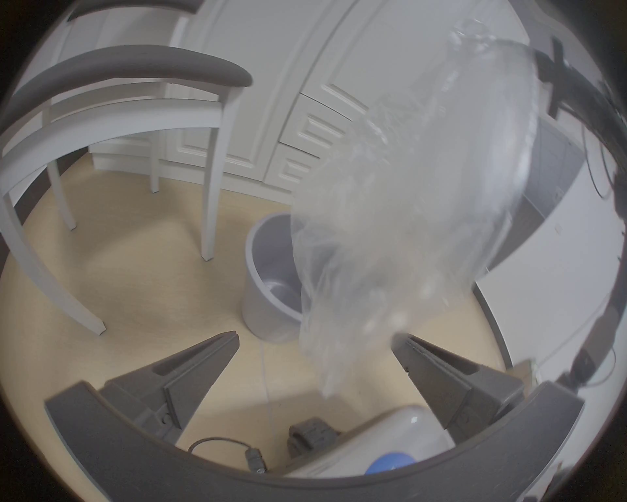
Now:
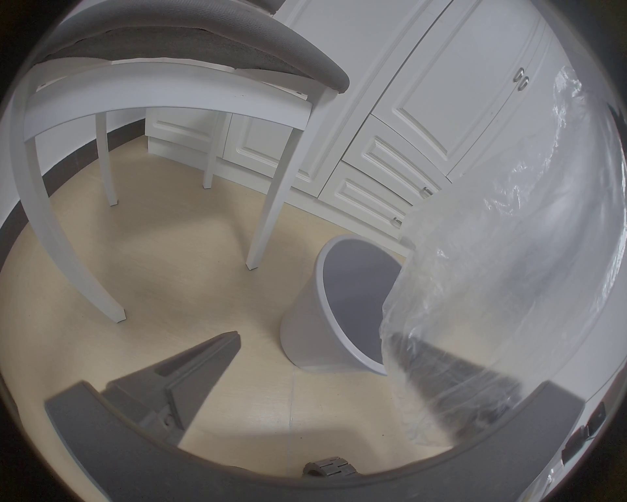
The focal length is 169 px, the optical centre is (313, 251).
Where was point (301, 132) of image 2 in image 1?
[217, 130]
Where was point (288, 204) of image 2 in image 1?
[237, 193]
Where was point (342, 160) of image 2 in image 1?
[279, 141]
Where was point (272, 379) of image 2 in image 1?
[243, 354]
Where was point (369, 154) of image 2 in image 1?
[304, 132]
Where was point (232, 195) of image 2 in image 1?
[179, 194]
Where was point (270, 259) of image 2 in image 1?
[224, 248]
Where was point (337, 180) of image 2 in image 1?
[279, 162]
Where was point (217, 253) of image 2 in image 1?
[173, 252]
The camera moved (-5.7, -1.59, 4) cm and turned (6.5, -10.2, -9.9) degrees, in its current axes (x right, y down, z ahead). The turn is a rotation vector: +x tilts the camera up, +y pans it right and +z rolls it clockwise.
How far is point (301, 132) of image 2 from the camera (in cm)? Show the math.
In image 1: (217, 130)
Lens distortion: too large to triangulate
Depth ≈ 20.3 cm
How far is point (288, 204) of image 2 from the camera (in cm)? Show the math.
In image 1: (237, 193)
Lens distortion: too large to triangulate
Depth ≈ 69.7 cm
